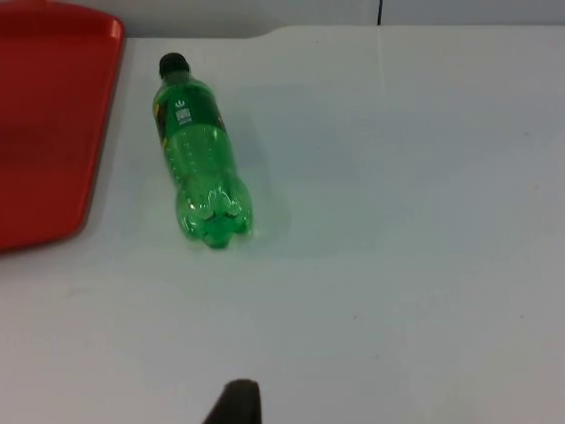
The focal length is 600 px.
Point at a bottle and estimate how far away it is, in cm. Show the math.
Position in the image: (214, 211)
Edges: (165, 157), (229, 142)
Apparent size = sqrt((229 - 165)**2 + (157 - 142)**2) = 66 px
Real size ~ 5.6 cm
Depth = focal length * real size / apparent size = 600 * 5.6 / 66 = 50.9 cm
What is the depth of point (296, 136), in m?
0.597
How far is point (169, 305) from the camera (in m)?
0.469
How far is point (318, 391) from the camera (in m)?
0.421
